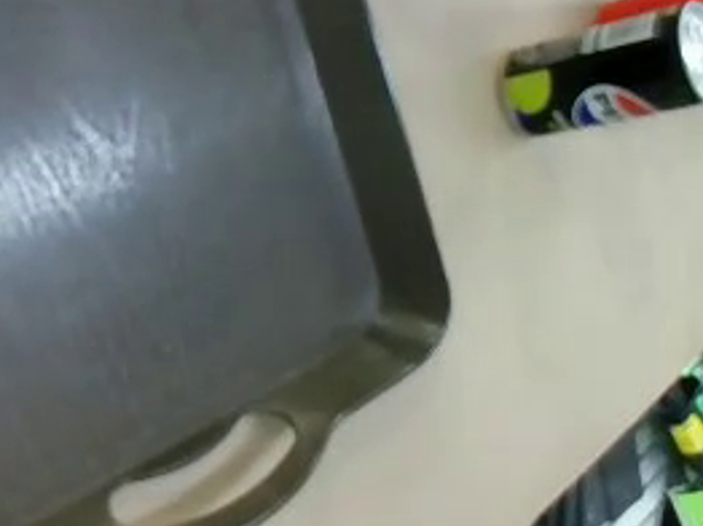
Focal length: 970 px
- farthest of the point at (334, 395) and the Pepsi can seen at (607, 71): the Pepsi can seen at (607, 71)
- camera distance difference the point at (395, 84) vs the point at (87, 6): 11.6 centimetres
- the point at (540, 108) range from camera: 50.8 centimetres
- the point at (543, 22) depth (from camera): 55.3 centimetres
